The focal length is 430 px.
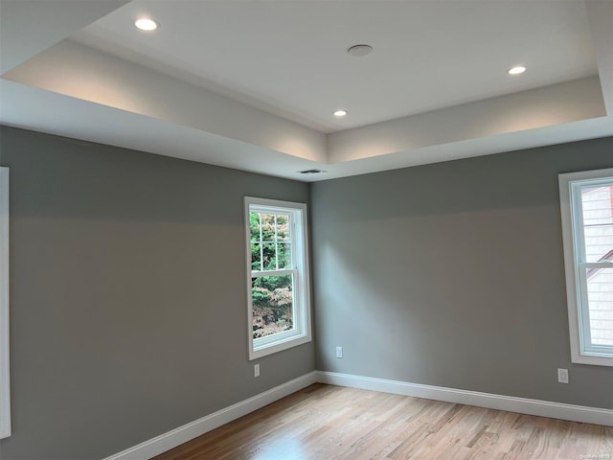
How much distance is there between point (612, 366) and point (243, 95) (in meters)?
3.57

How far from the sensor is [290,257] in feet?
16.4

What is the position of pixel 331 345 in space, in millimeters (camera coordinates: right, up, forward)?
(293, -1330, 4941)

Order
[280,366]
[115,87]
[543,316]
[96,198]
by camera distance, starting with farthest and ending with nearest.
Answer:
1. [280,366]
2. [543,316]
3. [96,198]
4. [115,87]

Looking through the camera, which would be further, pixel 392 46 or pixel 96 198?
pixel 96 198

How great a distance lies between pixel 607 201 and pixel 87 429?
4.33 m

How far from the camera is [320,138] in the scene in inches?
164

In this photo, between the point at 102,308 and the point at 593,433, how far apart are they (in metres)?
3.78

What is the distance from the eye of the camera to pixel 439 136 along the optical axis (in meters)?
3.61

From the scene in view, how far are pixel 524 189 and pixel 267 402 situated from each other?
10.4 ft

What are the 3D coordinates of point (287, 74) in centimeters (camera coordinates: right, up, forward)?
(-12, 102, 280)

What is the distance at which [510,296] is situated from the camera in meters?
3.88

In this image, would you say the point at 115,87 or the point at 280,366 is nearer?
the point at 115,87

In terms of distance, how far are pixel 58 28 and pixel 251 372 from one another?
336cm

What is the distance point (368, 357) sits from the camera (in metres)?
4.66

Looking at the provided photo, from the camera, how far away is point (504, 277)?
12.8 feet

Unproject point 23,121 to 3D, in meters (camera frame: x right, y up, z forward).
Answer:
(-1.67, 0.64, 2.53)

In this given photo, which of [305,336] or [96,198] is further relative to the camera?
[305,336]

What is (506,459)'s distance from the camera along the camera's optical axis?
297cm

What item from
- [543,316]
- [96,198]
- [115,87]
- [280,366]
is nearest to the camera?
[115,87]

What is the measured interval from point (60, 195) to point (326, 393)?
10.5 ft

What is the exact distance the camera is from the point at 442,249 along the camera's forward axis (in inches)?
167

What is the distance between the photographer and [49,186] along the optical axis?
109 inches
